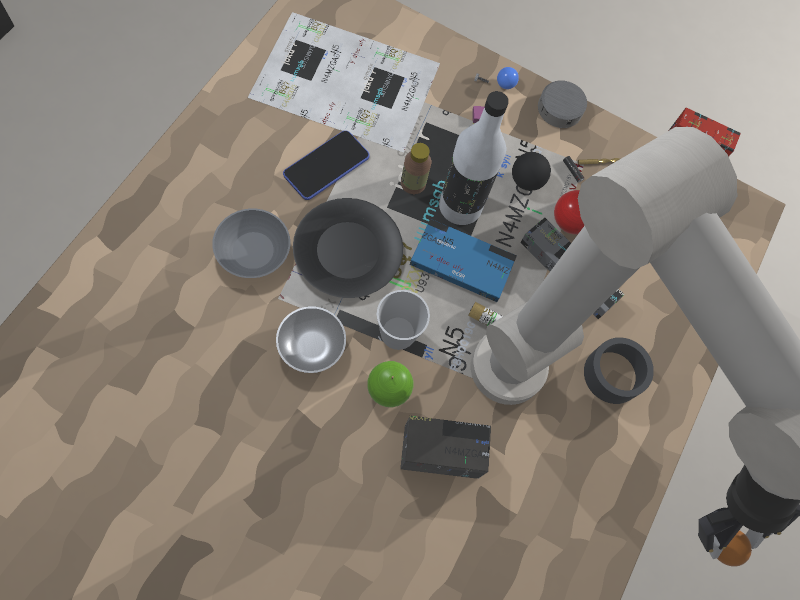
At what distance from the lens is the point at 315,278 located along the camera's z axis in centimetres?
120.8

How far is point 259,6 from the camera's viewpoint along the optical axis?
2.299 m

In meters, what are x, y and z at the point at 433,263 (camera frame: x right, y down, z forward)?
(0.055, -0.060, 1.229)

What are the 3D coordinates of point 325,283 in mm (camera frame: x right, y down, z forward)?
(-121, -27, 1208)

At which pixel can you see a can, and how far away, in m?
[562,104], 1.351 m

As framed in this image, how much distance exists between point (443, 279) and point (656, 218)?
0.648m

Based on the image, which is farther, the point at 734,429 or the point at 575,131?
the point at 575,131

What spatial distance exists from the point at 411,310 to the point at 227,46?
55.83 inches

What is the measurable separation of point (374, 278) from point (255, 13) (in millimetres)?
1419

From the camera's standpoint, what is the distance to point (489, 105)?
101.3 centimetres

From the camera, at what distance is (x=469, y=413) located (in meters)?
1.166

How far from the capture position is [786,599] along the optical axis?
1807 mm

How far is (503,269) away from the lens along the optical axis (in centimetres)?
123.7

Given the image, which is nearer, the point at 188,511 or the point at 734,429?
the point at 734,429

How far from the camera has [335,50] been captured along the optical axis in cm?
139.0

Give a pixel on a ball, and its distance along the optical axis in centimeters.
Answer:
[507,78], 136.1 centimeters

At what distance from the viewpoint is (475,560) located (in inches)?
42.83

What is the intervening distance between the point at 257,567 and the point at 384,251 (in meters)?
0.526

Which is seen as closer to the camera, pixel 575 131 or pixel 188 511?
pixel 188 511
